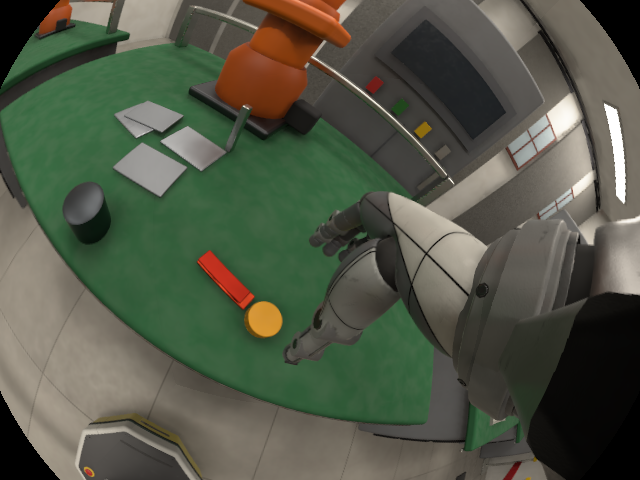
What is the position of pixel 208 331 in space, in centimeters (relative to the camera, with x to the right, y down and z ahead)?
(-15.2, 12.4, 24.4)

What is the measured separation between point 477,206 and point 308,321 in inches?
153.70

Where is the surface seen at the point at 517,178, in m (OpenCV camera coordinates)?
(3.279, -1.021, 2.354)

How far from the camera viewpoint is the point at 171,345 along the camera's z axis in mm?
204

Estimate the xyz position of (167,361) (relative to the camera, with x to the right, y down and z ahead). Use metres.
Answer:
(-0.723, 0.576, 0.712)

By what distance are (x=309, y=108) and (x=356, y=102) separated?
50.9 centimetres

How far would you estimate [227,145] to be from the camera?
16.03 inches

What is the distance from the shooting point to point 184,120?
0.385 meters

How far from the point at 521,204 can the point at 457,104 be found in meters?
3.534

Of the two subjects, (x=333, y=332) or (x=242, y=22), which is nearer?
(x=333, y=332)

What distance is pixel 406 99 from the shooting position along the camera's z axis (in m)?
0.819

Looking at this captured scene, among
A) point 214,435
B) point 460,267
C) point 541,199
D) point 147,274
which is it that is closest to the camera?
point 460,267

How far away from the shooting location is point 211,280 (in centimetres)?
28.2

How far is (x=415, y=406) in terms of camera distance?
1.195 feet

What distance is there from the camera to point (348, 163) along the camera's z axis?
0.721 m

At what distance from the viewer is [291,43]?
1.183 feet

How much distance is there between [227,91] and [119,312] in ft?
1.814

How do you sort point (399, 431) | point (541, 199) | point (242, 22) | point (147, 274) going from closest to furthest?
point (147, 274) → point (242, 22) → point (399, 431) → point (541, 199)

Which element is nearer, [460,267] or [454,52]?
[460,267]

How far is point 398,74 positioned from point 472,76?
0.367 metres

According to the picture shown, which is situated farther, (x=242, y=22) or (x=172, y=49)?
(x=172, y=49)

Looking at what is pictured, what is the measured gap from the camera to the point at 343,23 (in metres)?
1.703

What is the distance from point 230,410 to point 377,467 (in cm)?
121.3
